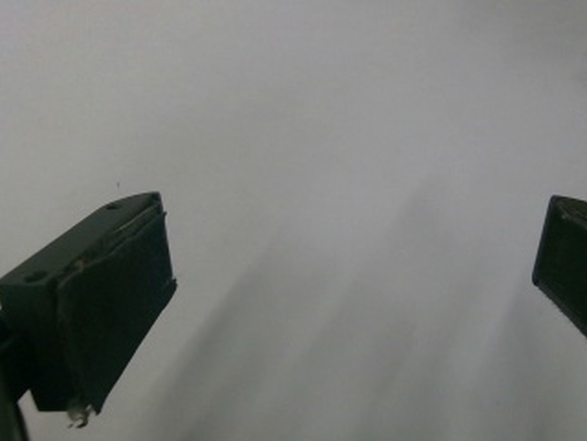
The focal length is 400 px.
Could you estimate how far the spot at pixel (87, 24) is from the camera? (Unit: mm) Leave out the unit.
190

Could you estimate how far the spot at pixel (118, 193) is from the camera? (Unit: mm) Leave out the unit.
151

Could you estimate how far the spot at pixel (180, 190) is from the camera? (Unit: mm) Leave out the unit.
151

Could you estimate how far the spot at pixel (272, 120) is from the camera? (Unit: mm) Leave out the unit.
163

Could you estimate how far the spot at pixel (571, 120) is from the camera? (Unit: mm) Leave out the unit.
159

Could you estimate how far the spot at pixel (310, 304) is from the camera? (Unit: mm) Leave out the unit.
130

